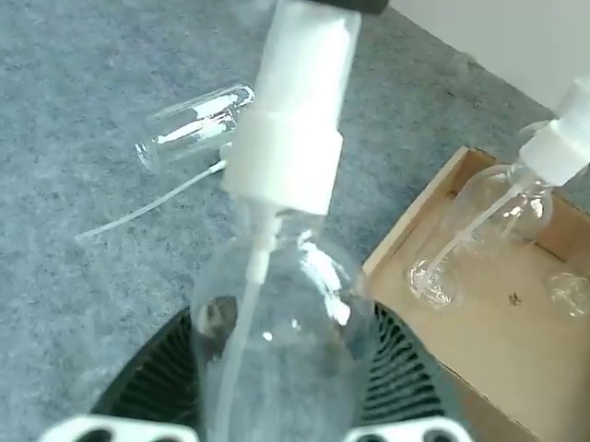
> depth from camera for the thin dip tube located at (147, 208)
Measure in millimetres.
270 mm
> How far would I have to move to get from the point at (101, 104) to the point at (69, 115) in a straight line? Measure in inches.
1.0 in
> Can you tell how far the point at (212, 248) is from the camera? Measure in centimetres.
26.0 cm
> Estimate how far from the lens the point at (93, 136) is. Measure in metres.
0.301 m
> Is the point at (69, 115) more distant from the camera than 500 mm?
No
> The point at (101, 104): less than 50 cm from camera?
Yes
